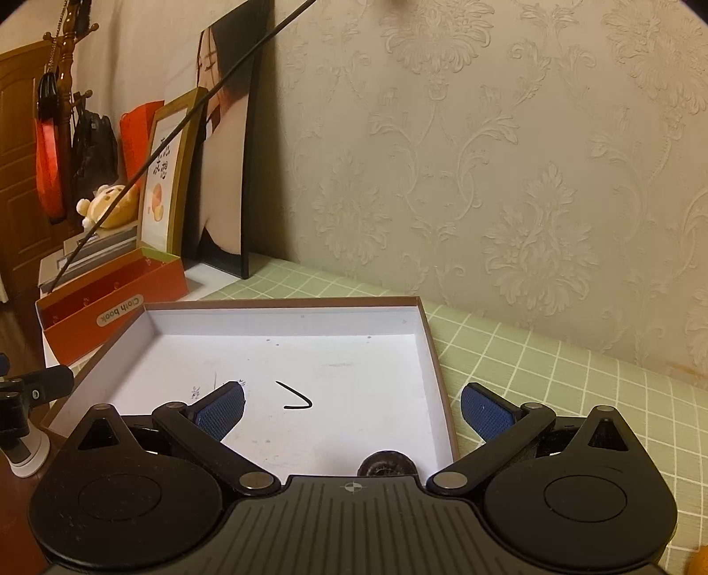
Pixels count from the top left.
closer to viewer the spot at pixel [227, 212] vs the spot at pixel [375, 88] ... spot at pixel [375, 88]
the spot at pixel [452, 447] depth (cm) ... 17.9
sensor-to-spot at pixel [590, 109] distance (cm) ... 21.6
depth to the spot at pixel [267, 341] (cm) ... 34.9
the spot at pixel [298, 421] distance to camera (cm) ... 25.3
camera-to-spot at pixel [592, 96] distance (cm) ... 20.8
